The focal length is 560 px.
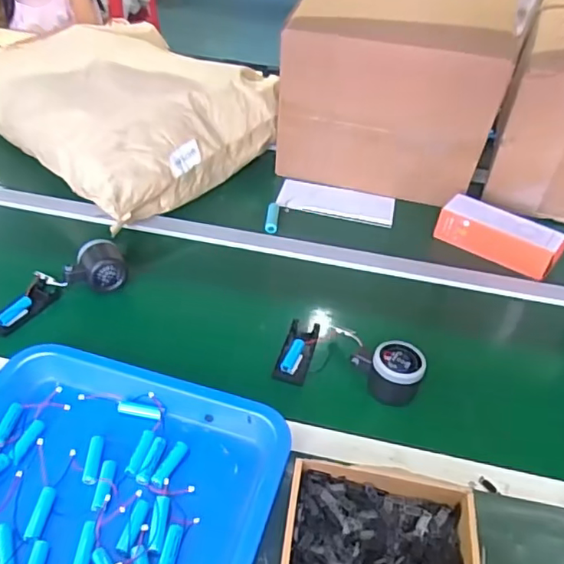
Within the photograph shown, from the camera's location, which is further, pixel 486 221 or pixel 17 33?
pixel 17 33

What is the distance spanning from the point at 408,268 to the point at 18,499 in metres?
0.71

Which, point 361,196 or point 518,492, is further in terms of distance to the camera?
point 361,196

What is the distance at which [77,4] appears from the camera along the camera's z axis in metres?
1.40

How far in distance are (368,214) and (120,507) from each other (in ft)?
2.12

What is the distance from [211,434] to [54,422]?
166mm

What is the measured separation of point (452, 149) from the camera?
0.93 m

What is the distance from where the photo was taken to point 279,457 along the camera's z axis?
539mm

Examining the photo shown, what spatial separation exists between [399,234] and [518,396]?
0.42m

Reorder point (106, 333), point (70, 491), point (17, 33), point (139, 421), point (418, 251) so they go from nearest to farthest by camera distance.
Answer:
1. point (70, 491)
2. point (139, 421)
3. point (106, 333)
4. point (418, 251)
5. point (17, 33)

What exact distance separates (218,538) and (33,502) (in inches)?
7.14

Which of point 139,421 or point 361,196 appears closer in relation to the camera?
point 139,421

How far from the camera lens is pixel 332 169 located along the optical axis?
0.99m

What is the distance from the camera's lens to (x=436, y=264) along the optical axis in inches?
38.32

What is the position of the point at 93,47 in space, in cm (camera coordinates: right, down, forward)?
(-31.8, -39.5, 93.1)

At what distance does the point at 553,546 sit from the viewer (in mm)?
540

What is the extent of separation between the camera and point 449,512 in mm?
527

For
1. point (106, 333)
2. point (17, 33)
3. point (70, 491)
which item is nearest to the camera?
point (70, 491)

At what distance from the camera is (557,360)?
3.620ft

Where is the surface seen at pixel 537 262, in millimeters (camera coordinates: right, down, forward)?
(383, -29, 865)

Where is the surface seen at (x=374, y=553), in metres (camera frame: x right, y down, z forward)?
(0.081, 0.240, 0.492)

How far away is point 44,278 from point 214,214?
32.1 centimetres

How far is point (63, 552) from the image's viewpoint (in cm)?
48.3
